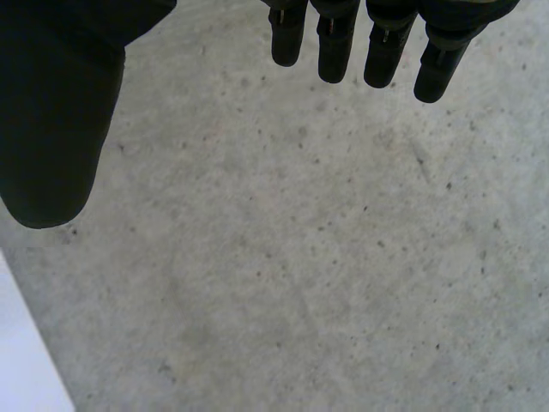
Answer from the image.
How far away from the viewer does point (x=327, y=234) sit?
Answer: The camera is 47.7 centimeters from point (x=327, y=234).
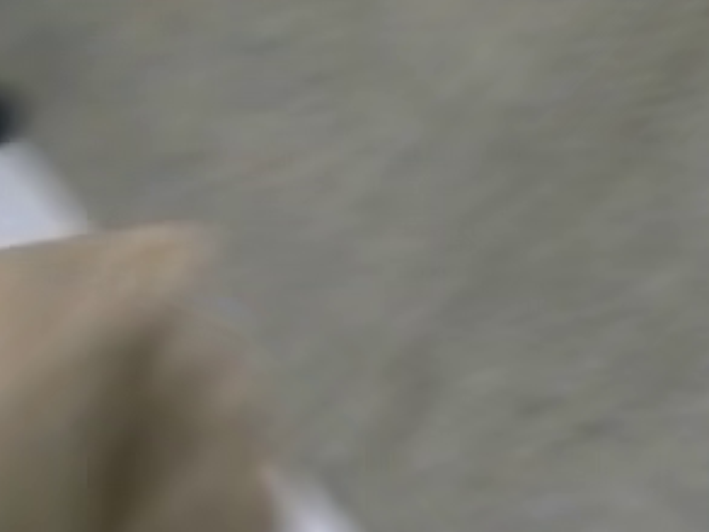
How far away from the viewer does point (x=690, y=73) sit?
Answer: The camera is 55.8 centimeters from point (x=690, y=73).
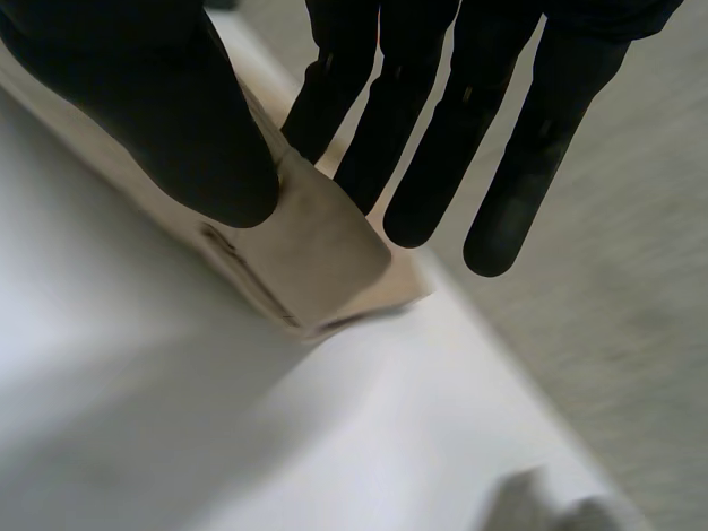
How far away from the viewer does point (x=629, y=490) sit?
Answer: The camera is 53.1 centimeters from point (x=629, y=490).
